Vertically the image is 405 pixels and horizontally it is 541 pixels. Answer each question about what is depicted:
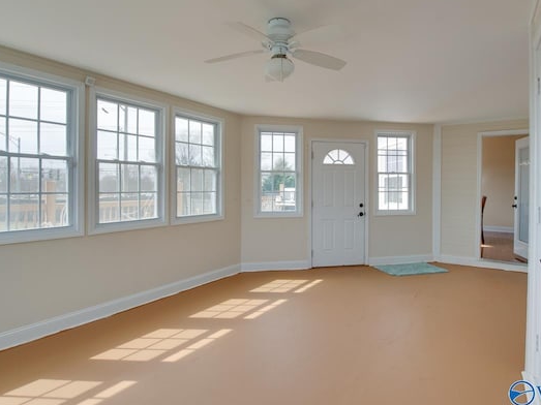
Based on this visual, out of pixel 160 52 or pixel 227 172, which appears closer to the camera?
pixel 160 52

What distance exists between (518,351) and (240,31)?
128 inches

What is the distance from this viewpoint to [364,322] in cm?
350

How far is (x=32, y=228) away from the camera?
10.4ft

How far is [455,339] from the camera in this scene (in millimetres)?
3119

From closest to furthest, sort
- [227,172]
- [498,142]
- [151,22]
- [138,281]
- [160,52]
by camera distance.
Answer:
[151,22]
[160,52]
[138,281]
[227,172]
[498,142]

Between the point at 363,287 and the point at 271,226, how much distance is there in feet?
5.63

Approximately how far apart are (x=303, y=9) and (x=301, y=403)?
2.47m

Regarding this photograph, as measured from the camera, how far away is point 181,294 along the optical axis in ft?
14.4

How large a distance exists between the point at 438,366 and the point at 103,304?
3149mm

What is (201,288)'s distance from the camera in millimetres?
4669

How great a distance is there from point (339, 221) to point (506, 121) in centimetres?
315

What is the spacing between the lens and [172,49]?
2903 mm

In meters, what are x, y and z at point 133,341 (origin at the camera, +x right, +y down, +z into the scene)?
(-1.17, 1.20, 3.09)

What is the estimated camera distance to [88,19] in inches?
94.7

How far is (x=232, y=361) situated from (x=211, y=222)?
252cm

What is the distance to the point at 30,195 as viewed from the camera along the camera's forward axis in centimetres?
316

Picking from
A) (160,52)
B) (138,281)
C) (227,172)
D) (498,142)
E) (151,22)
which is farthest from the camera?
(498,142)

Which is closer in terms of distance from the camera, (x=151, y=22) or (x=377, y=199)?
(x=151, y=22)

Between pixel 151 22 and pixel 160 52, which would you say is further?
pixel 160 52

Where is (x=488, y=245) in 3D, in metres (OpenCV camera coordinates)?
(4.74, 0.93, 7.58)

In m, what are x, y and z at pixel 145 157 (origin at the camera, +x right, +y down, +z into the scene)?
(-1.46, -0.53, 4.16)

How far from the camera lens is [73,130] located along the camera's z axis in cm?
344
